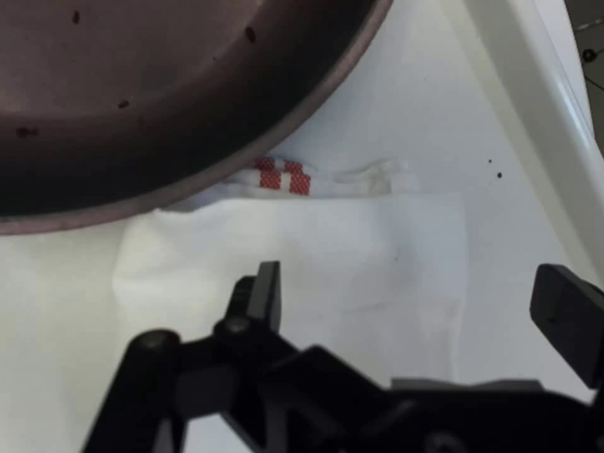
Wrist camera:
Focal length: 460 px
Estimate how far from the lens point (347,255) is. The depth is 0.220m.
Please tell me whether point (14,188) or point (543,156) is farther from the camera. That's point (543,156).
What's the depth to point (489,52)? I'd estimate 0.256m.
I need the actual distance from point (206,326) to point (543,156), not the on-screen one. Straight line: 0.216m.
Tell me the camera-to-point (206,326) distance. About 0.219m.
